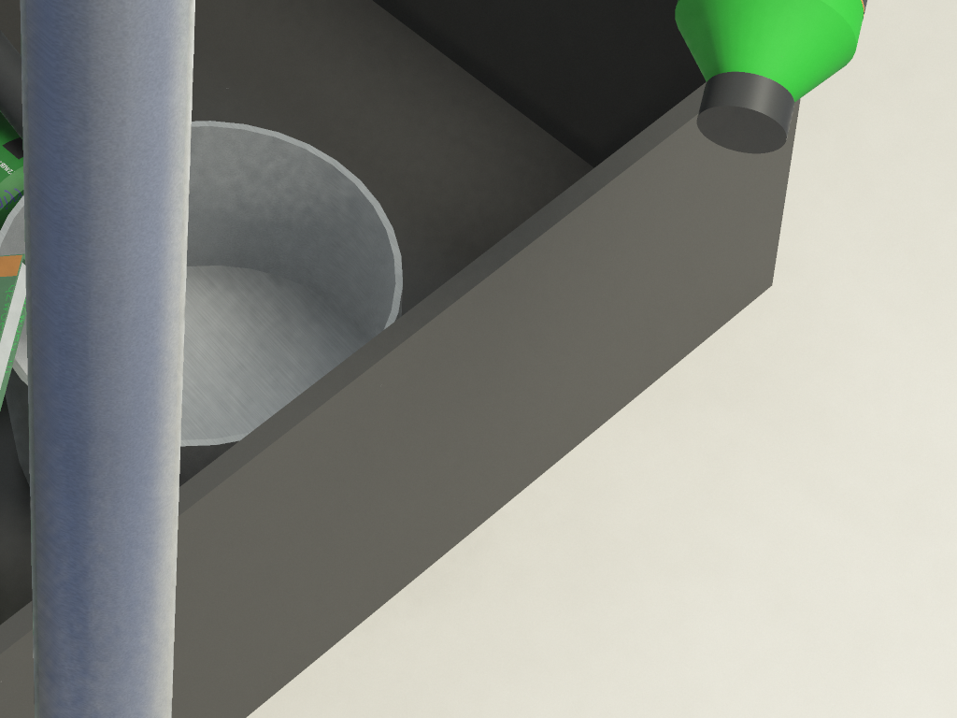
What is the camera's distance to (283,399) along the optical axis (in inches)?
54.74

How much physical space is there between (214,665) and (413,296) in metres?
0.244

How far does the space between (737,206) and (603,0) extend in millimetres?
111

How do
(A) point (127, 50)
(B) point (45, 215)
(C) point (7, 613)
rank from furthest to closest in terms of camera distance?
(C) point (7, 613) > (B) point (45, 215) > (A) point (127, 50)

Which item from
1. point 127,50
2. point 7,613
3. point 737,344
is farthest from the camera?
point 737,344

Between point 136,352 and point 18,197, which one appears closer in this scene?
point 136,352

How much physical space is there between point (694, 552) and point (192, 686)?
0.767 ft

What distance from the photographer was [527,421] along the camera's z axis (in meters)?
1.336

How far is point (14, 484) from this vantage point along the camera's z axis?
4.488ft

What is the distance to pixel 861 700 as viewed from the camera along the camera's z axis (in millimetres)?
1316

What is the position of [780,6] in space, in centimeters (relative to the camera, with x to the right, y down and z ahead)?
(9.8, -11.4, 104.0)

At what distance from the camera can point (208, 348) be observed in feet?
4.614

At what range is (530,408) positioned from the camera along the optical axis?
1330 millimetres

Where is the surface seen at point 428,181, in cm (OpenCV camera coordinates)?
(-2.3, -8.1, 147.5)

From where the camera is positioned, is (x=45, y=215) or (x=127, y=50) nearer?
(x=127, y=50)

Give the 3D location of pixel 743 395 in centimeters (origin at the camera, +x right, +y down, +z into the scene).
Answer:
(11.6, 1.6, 140.9)

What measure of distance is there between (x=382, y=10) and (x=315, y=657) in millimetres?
363

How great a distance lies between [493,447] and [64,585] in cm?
47.1

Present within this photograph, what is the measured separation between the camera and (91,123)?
740 millimetres

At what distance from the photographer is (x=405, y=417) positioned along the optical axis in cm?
124.8

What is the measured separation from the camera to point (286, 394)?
1392 millimetres

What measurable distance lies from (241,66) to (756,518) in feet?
1.119

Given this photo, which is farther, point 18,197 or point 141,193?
point 18,197
